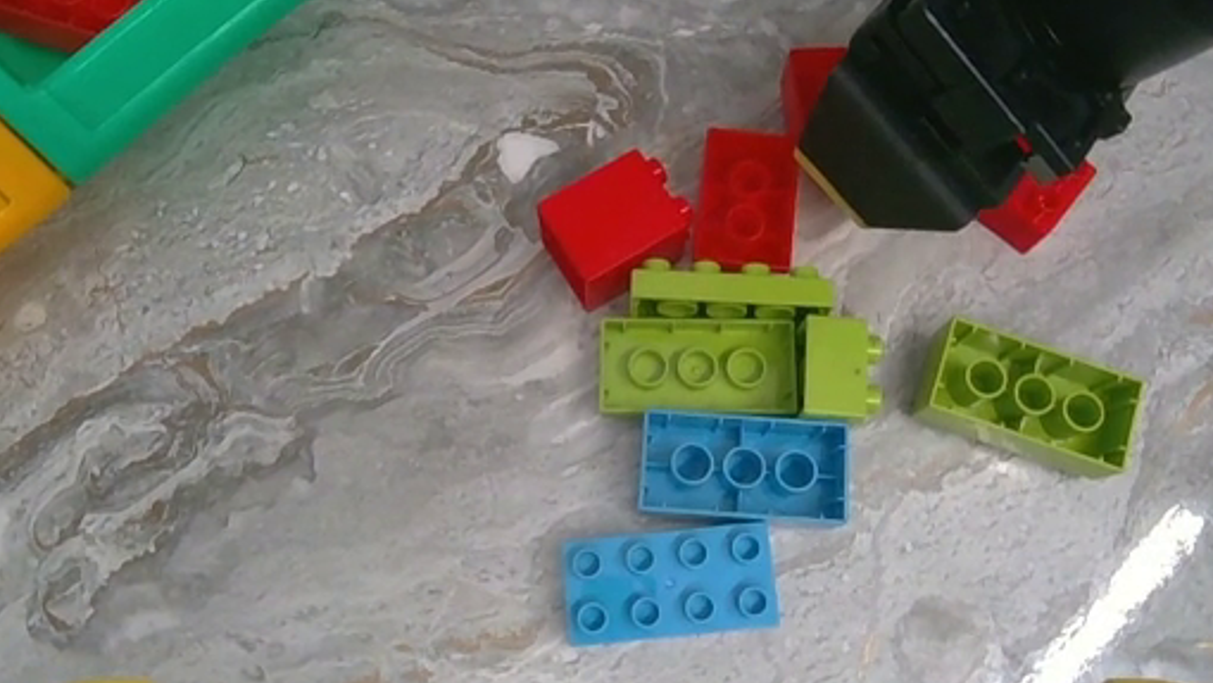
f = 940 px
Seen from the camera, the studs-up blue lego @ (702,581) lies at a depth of 283mm.
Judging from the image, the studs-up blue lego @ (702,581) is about 62mm long.
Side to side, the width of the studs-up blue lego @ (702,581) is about 31mm.
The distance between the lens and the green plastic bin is 294mm.
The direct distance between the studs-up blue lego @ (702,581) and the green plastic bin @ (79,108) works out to 246mm.
